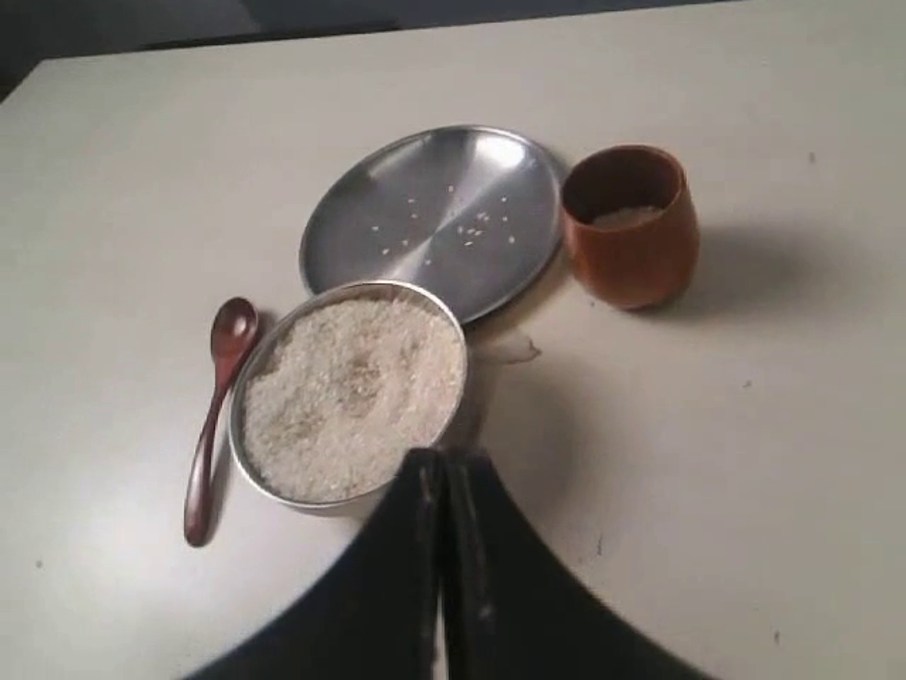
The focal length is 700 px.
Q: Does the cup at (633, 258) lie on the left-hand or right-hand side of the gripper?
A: Right, that's it.
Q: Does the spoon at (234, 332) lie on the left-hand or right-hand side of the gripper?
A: Left, that's it.
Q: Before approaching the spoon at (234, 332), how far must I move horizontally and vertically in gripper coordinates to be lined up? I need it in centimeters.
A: It's 15.0 centimeters left and 11.5 centimeters down.
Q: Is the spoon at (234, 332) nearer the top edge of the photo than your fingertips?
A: Yes.
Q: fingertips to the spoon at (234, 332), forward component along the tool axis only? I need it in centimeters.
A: 36.2 centimeters in the pointing direction.
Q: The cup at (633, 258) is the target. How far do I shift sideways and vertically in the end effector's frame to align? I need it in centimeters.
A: It's 9.9 centimeters right and 3.0 centimeters down.
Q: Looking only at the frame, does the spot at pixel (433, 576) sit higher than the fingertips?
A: No.
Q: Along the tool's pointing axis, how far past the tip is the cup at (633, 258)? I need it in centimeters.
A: That'd be 25.1 centimeters.
